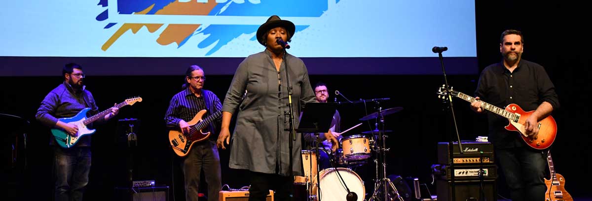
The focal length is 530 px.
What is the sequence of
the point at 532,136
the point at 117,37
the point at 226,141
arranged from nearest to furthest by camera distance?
1. the point at 226,141
2. the point at 532,136
3. the point at 117,37

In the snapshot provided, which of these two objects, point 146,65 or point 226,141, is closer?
point 226,141

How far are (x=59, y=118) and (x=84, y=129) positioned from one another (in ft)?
0.98

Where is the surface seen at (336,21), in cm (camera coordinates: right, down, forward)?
(53, -102, 689)

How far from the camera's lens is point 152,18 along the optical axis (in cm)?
648

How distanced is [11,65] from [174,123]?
2035mm

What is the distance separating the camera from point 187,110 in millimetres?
6184

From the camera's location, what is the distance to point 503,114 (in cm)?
463

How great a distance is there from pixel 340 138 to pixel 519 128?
256 centimetres

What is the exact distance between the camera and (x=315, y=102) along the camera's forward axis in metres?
3.70

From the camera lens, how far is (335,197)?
651 cm

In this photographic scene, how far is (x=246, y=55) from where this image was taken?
6633 millimetres

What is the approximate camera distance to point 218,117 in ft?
19.7

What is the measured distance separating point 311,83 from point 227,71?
60.4 inches

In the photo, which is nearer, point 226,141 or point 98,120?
point 226,141

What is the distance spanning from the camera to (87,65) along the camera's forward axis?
6.35m

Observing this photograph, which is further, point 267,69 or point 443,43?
point 443,43

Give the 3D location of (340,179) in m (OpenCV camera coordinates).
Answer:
(0.54, 0.97, 6.51)

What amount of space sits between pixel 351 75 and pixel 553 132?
3148 millimetres

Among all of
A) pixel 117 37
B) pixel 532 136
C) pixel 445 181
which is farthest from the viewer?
pixel 117 37

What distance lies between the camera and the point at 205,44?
663 centimetres

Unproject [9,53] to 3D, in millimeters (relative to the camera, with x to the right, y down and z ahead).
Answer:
(-3330, -547, 6141)

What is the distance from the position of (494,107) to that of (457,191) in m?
1.07
